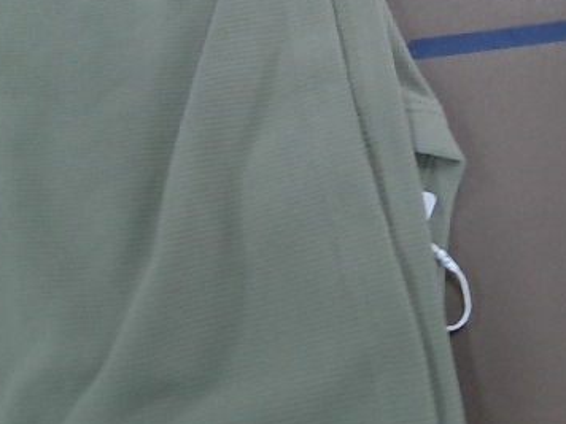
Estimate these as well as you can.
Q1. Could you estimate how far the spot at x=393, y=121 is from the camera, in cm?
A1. Measured from the camera, the spot at x=393, y=121 is 30.8 cm away.

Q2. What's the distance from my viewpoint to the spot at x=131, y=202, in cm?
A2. The depth at the spot at x=131, y=202 is 32.8 cm.

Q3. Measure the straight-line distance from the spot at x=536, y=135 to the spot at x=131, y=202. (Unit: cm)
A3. The direct distance between the spot at x=536, y=135 and the spot at x=131, y=202 works out to 17.8 cm.

